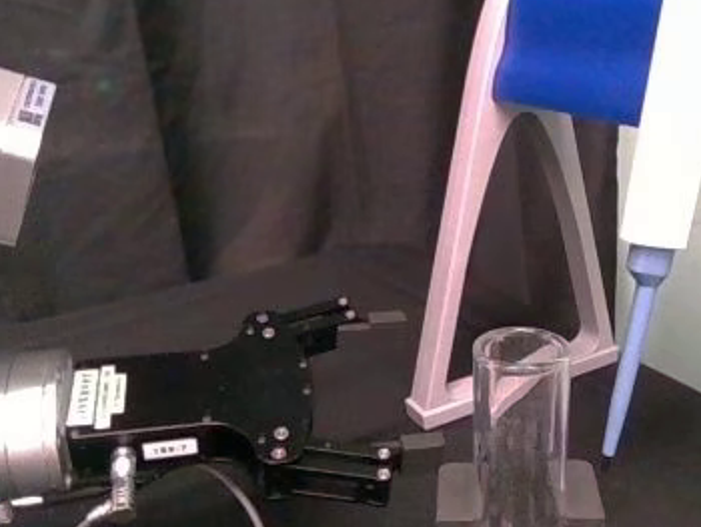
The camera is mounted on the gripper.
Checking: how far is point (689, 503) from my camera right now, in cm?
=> I'd estimate 42cm.
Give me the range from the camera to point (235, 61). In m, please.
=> Its depth is about 0.74m.
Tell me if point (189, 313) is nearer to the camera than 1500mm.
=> yes
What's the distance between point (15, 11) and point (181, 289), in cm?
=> I get 27cm.
